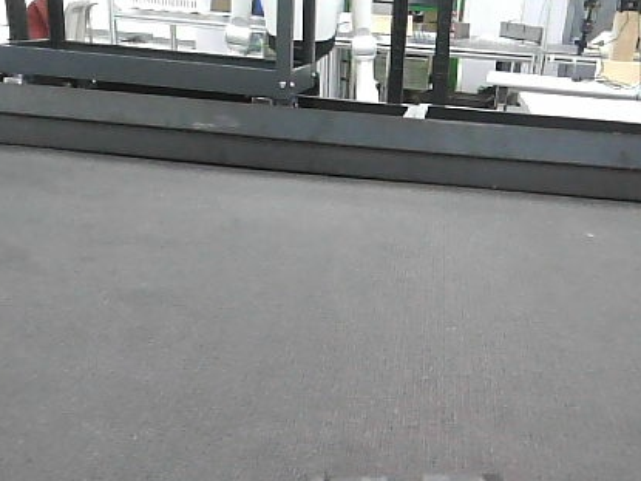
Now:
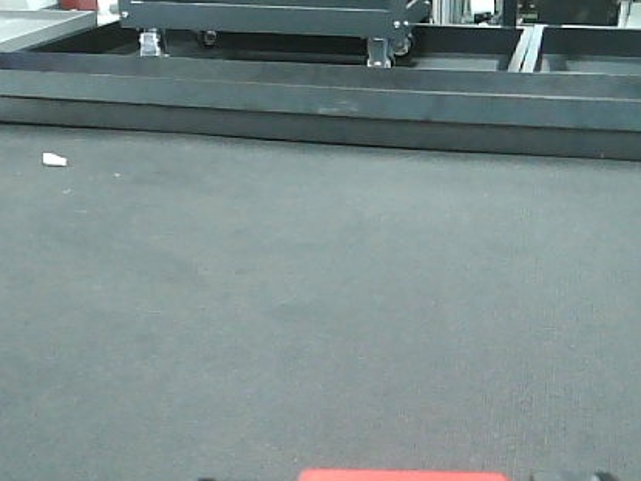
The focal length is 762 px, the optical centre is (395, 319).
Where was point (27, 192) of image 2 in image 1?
out of view
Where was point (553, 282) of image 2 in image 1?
[453, 279]
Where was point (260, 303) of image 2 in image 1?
[107, 288]
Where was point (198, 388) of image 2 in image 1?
[11, 365]
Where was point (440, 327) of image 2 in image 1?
[327, 313]
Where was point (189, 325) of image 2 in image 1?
[10, 305]
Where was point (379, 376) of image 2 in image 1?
[251, 356]
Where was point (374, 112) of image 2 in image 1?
[256, 129]
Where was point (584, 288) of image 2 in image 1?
[487, 285]
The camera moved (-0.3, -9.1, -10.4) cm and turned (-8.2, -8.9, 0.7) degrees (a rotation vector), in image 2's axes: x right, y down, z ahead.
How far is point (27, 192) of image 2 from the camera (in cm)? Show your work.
Same point in image 1: out of view, so can't triangulate
Depth by eye ≈ 93.1 cm
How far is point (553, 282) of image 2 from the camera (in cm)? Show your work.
Same point in image 1: (453, 279)
Lens distortion: small
With the camera's turn undone = (453, 279) rotated by (8.2, 8.9, -0.7) degrees = (576, 164)
Parallax in y = 164 − 282 = -118 px
Pixels from centre = 164 − 319 = -155 px
Depth = (focal length × move down − pixels from centre × move ahead) / parallax = (762 × (-9.1) − (-155) × (-10.4)) / (-118) = (-6934.2 − 1612) / (-118) = -8546.2 / (-118) = 72.4 cm
